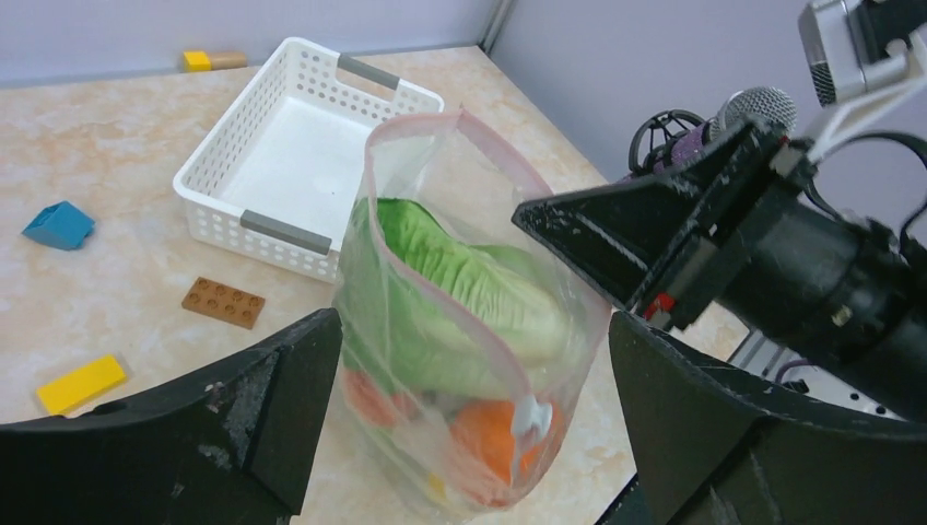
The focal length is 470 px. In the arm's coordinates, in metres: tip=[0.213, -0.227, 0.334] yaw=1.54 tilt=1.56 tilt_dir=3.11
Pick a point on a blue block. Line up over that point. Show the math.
Blue block: at (59, 229)
Going straight down, the gripper lands at: (331, 520)
Gap right in the image: about -0.277 m
Gap up in the image: about 0.202 m
Image right, in the arm's axes = (cos(yaw), sin(yaw)) = (cos(1.54), sin(1.54)) = (0.031, 1.000)
Image up, in the arm's axes = (-sin(yaw), cos(yaw)) = (-1.000, 0.031)
Move = gap right * image right + gap up * image up = -0.277 * (0.031, 1.000) + 0.202 * (-1.000, 0.031) = (-0.211, -0.271) m
Goal = tip + move = (0.213, -0.227) + (-0.211, -0.271) = (0.002, -0.498) m
Distance to move = sqrt((-0.211)^2 + (-0.271)^2) = 0.343 m
Lined up before the move (within 0.02 m)? 0.343 >= 0.02, so no
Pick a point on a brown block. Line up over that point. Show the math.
Brown block: at (213, 300)
Going straight down, the gripper lands at: (331, 520)
Gap right in the image: about -0.142 m
Gap up in the image: about 0.170 m
Image right, in the arm's axes = (cos(yaw), sin(yaw)) = (cos(1.54), sin(1.54)) = (0.031, 1.000)
Image up, in the arm's axes = (-sin(yaw), cos(yaw)) = (-1.000, 0.031)
Move = gap right * image right + gap up * image up = -0.142 * (0.031, 1.000) + 0.170 * (-1.000, 0.031) = (-0.174, -0.137) m
Goal = tip + move = (0.213, -0.227) + (-0.174, -0.137) = (0.039, -0.364) m
Distance to move = sqrt((-0.174)^2 + (-0.137)^2) = 0.221 m
Lined up before the move (within 0.02 m)? 0.221 >= 0.02, so no
